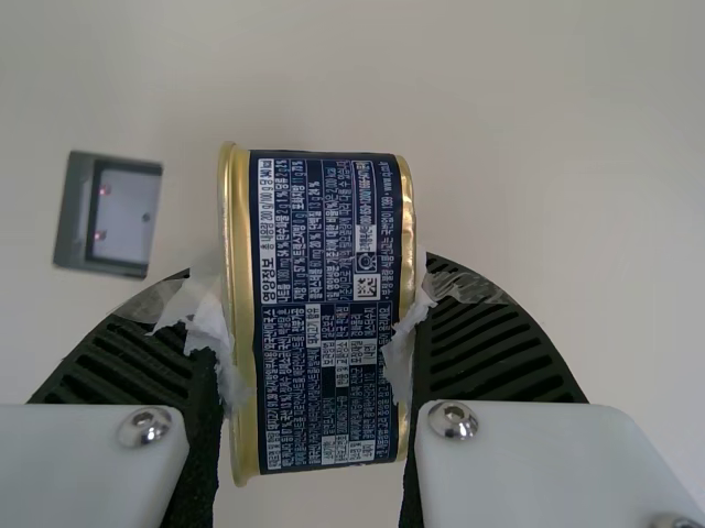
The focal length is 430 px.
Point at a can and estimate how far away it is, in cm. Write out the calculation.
Location: (320, 224)
Edges: (314, 152), (329, 466)
Size in pixels = √((329 - 314)² + (466 - 152)²) = 314 px
Actual size ≈ 8.0 cm
Distance = focal length × actual size / size in pixels = 430 × 8.0 / 314 = 11.0 cm
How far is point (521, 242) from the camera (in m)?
0.230
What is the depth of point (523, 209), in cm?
23.0
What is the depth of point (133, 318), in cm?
9.8
